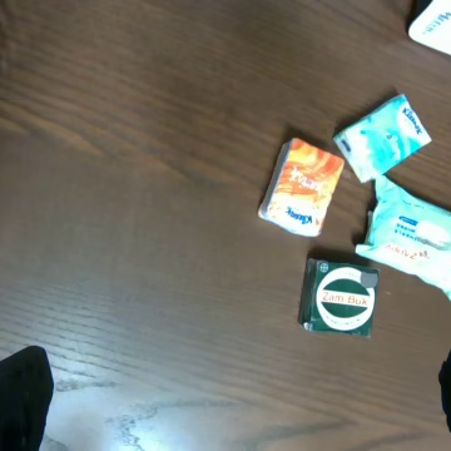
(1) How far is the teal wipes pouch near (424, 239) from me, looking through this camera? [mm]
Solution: Roughly 370mm from the viewpoint.
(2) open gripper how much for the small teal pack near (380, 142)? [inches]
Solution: I'd estimate 2.0in.
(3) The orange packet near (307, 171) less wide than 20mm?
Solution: No.
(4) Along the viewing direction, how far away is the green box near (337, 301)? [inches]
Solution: Roughly 14.1in from the viewpoint.
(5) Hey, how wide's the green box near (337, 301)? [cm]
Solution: 6.4cm, roughly.
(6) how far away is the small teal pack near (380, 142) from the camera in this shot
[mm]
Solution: It's roughly 367mm from the lens.
